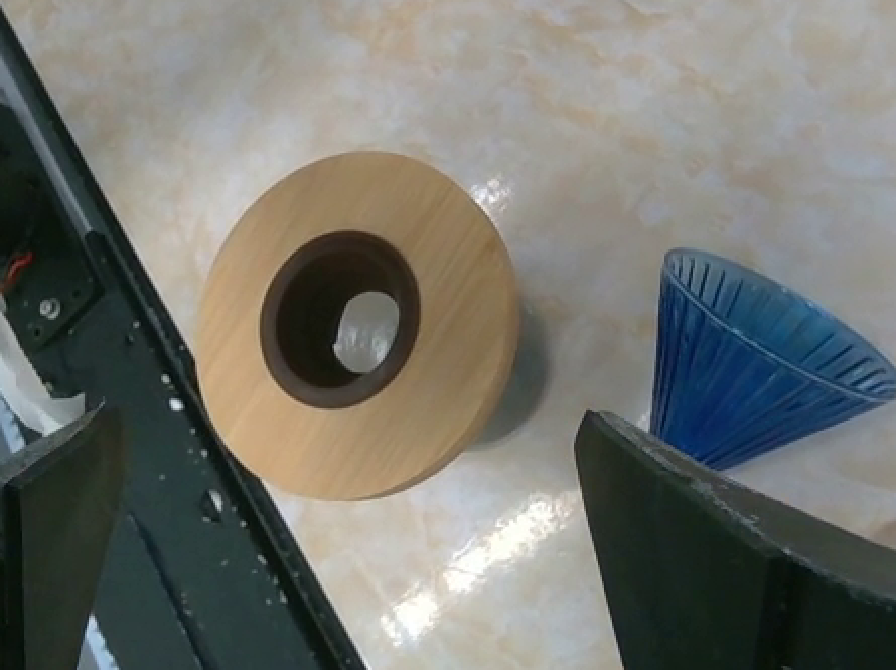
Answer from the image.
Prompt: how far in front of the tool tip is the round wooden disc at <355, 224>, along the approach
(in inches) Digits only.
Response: 4.7

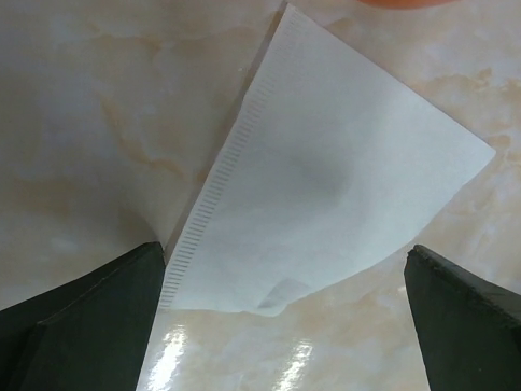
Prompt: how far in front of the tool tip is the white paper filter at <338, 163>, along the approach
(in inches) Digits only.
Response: 1.4

